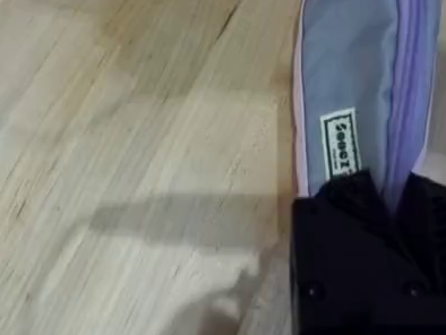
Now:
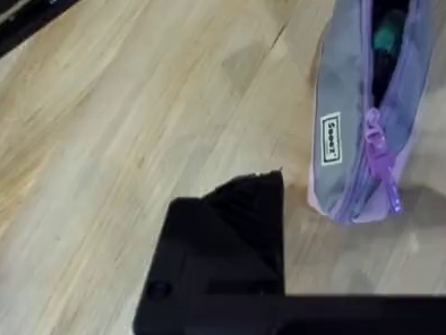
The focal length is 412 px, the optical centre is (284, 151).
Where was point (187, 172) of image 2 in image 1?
[100, 221]
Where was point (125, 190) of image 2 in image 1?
out of view
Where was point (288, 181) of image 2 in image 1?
[256, 224]
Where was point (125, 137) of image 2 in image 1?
out of view
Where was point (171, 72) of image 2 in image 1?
[68, 70]
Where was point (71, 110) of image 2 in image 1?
out of view
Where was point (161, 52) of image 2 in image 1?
[51, 40]
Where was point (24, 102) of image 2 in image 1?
out of view
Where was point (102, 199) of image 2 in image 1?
out of view
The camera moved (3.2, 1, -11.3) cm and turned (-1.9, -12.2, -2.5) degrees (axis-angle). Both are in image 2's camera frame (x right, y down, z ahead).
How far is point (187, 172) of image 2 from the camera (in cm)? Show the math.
Match in image 1: (100, 221)
Lens distortion: small
With the camera's turn undone = (100, 221) rotated by (1.9, 12.2, 2.5) degrees = (196, 197)
Parallax in y = 197 - 172 = 25 px
Pixels from centre = 197 - 151 = 46 px
Depth = (focal length * move down - pixels from centre * move ahead) / parallax = (412 * 1 - 46 * (-11.3)) / 25 = (412 - (-519.8)) / 25 = 931.8 / 25 = 37.3 cm
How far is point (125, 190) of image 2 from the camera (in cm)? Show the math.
Match in image 1: out of view, so can't triangulate
Estimated depth: about 38.2 cm
